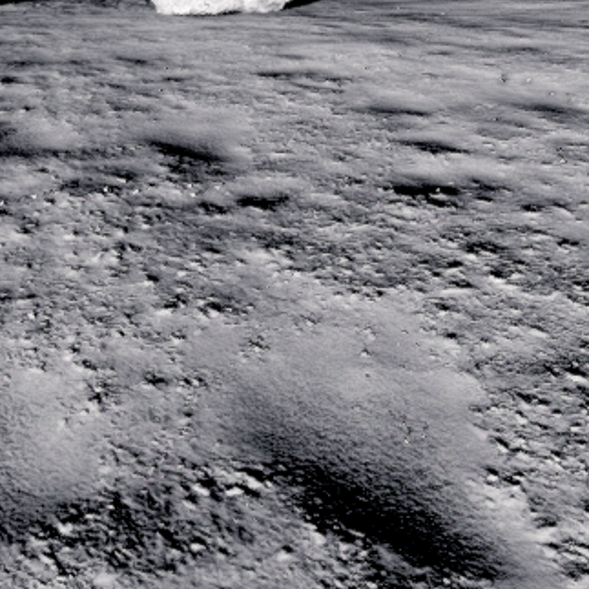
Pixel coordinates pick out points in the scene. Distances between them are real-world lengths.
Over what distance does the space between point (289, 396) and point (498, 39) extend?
9109 millimetres

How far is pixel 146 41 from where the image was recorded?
10201mm

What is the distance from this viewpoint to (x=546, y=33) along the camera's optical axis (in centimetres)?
1005

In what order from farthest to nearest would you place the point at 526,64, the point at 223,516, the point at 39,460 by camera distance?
the point at 526,64, the point at 39,460, the point at 223,516

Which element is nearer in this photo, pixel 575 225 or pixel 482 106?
pixel 575 225

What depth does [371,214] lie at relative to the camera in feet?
14.7

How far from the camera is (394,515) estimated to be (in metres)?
2.38

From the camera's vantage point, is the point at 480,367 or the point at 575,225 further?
the point at 575,225

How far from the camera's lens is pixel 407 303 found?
3.54 meters

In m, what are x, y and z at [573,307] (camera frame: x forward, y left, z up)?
(3.53, -1.65, -0.06)

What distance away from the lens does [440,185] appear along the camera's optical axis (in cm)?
493

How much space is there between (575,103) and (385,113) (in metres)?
2.30

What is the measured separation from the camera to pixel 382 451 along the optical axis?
2633mm

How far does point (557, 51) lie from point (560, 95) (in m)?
2.45

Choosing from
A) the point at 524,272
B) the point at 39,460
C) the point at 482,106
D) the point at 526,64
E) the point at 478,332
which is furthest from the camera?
the point at 526,64

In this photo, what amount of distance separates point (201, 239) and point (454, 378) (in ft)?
6.64

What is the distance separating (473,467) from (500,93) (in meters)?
5.88

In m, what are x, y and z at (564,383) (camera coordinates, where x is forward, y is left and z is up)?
(3.00, -1.34, -0.43)

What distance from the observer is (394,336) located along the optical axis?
3.29m

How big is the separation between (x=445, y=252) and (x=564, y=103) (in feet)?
13.3

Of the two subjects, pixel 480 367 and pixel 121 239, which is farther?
pixel 121 239

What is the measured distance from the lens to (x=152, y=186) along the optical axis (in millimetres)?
4880

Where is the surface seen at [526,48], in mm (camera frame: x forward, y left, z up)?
(9154, -3702, 3966)
